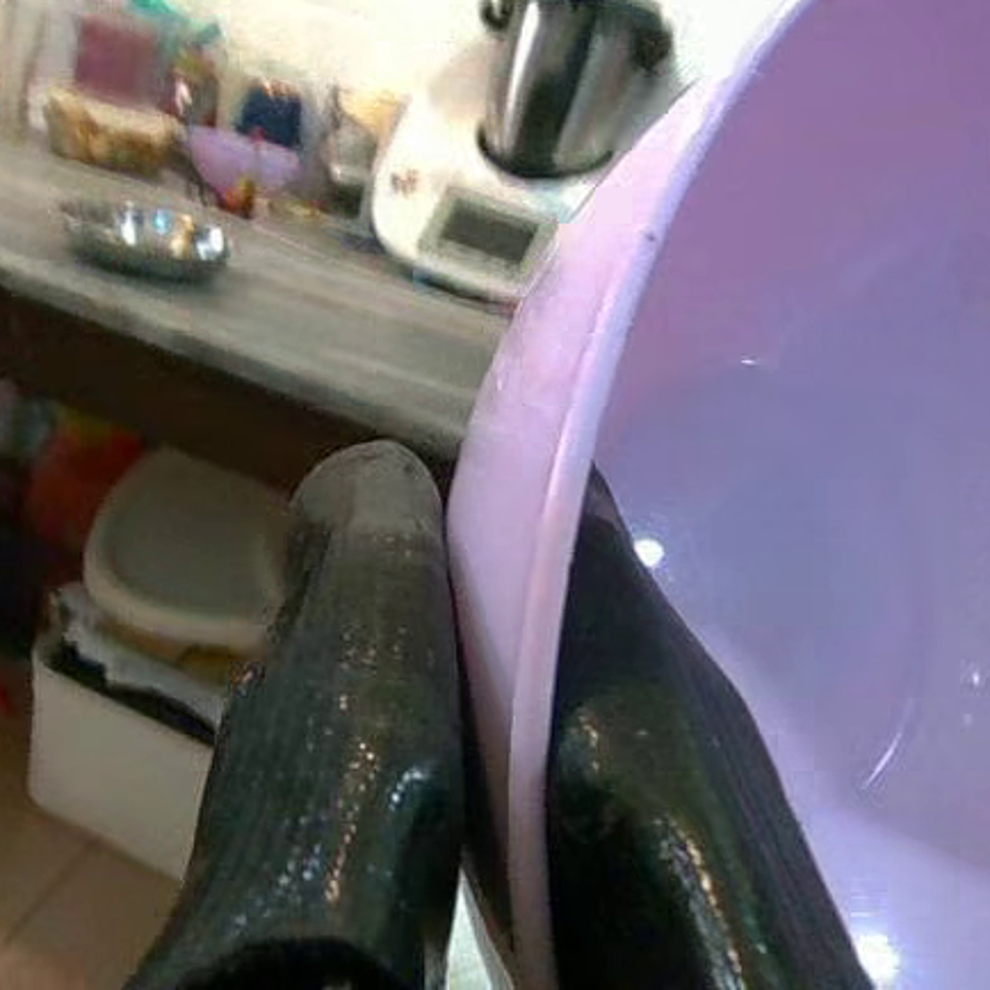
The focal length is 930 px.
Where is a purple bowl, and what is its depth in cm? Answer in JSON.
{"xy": [222, 156], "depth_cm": 109.7}
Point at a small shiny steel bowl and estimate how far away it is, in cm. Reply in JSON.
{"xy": [190, 249], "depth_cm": 73.1}
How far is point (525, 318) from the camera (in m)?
0.08
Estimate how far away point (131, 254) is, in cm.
65.9
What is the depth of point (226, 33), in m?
1.27
